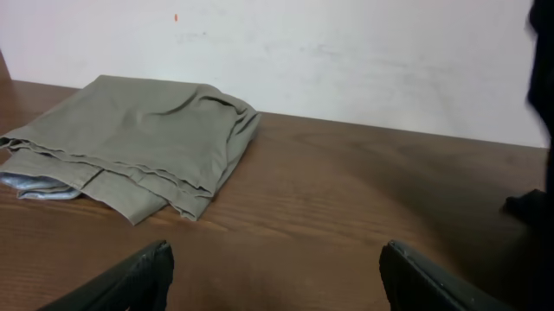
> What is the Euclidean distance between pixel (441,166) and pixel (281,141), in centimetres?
approx 30.2 cm
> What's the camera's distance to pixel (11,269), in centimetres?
Pixel (11,269) sits about 24.9 cm away.
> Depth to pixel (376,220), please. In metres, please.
0.370 m from the camera.
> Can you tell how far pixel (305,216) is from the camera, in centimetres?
The depth is 35.8 cm.
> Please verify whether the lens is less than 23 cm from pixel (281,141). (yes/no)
no
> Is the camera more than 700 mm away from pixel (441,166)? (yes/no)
no
